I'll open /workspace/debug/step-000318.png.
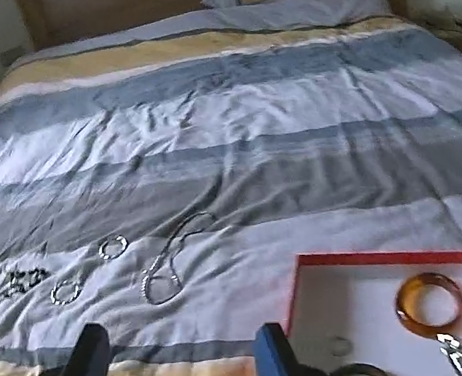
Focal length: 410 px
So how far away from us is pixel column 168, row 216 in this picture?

Measured from the camera, pixel column 168, row 216 is 59.3cm away.

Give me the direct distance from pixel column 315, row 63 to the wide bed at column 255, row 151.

Pixel column 315, row 63 and the wide bed at column 255, row 151 sit about 51.1cm from each other.

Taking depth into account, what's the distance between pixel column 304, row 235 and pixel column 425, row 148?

Measured in 3D, the distance from pixel column 304, row 235 to pixel column 425, row 148 is 28.1cm.

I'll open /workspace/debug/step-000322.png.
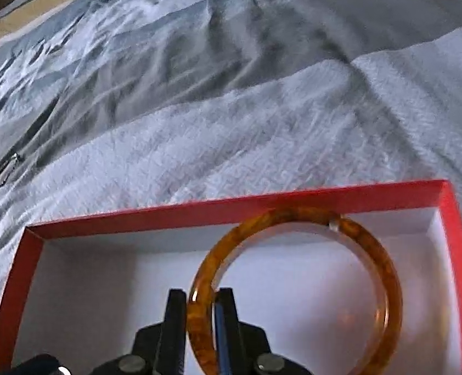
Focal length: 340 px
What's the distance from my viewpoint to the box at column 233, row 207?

The depth of the box at column 233, row 207 is 13.1cm.

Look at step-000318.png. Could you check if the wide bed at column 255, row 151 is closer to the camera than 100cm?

yes

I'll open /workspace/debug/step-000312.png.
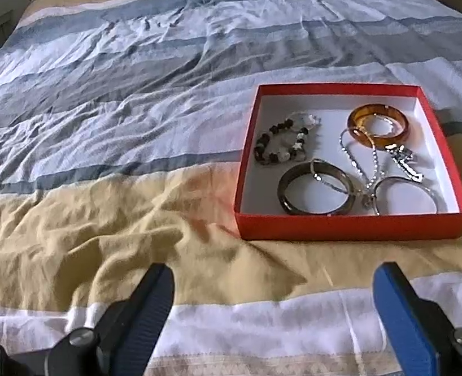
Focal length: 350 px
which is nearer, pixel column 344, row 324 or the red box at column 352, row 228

Looking at pixel column 344, row 324 and the red box at column 352, row 228, what sits nearer the lens is pixel column 344, row 324.

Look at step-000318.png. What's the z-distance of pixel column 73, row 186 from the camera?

Measured from the camera, pixel column 73, row 186 is 74.0cm away.

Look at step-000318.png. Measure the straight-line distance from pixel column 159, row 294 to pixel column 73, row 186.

The distance separating pixel column 159, row 294 and pixel column 73, row 186 is roughly 37.2cm.

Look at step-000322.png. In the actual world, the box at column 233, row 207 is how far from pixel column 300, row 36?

The real-world distance between the box at column 233, row 207 and pixel column 300, row 36 is approximately 19.5cm.

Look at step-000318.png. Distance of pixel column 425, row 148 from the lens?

The camera sees pixel column 425, row 148 at a depth of 61.2cm.

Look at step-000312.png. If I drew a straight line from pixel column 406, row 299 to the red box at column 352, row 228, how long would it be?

Between pixel column 406, row 299 and the red box at column 352, row 228, the distance is 19.4cm.

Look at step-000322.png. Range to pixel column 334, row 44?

The z-distance from the camera to pixel column 334, row 44 is 23.8cm.

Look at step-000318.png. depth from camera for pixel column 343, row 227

Pixel column 343, row 227 appears at a camera distance of 49.4cm.

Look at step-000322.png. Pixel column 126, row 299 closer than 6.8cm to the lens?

no

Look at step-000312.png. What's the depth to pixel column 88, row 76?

Looking through the camera, pixel column 88, row 76 is about 65.1cm away.

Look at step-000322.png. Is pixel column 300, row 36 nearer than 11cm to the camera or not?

no

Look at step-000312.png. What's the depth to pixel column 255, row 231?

The camera is separated from pixel column 255, row 231 by 29.1cm.

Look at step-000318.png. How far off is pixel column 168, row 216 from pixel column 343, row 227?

The segment joining pixel column 343, row 227 and pixel column 168, row 216 has a length of 25.3cm.

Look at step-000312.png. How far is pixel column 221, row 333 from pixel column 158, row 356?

Measured point to point, pixel column 221, row 333 and pixel column 158, row 356 are 4.8cm apart.

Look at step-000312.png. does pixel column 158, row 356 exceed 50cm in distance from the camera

no

